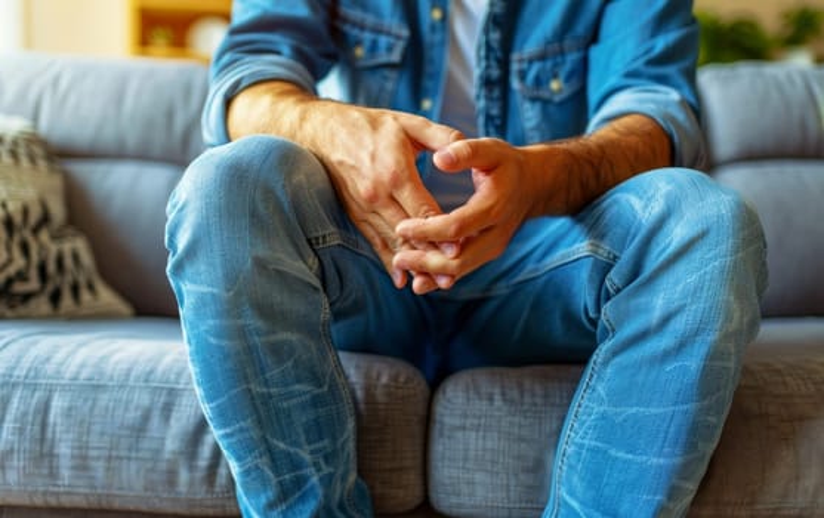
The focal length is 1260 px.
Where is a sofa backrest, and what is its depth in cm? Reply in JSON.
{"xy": [775, 166], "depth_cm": 226.2}
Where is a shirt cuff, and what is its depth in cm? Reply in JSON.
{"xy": [663, 116], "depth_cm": 163.9}
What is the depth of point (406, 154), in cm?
142.1
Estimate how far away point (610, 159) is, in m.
1.562
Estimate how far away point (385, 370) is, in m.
1.560
